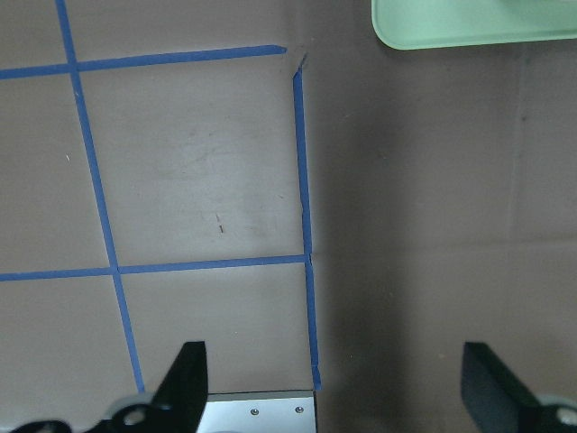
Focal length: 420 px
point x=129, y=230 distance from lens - 20.2 in
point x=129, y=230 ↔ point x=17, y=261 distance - 6.0 in
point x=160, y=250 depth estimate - 20.5 in
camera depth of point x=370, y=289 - 20.9 in
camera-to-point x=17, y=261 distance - 20.8 in
